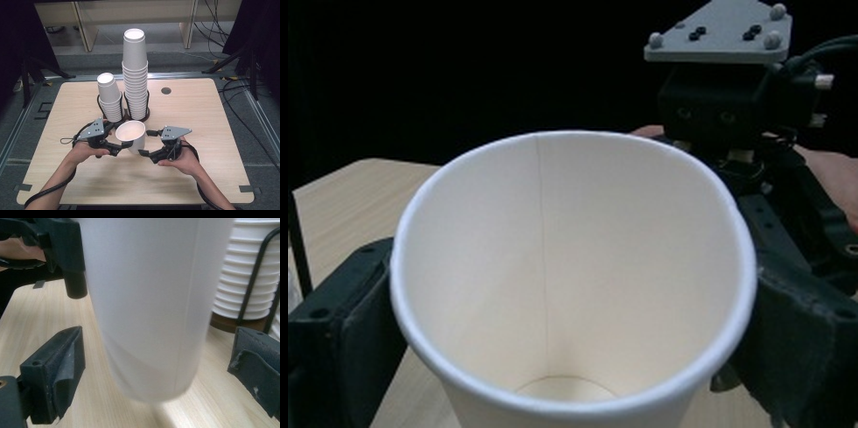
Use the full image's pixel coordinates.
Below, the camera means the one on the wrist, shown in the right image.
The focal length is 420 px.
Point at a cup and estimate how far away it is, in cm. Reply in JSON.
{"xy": [569, 290], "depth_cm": 14.4}
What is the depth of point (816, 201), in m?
0.166
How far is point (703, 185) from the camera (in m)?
0.088
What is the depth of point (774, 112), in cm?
17.6
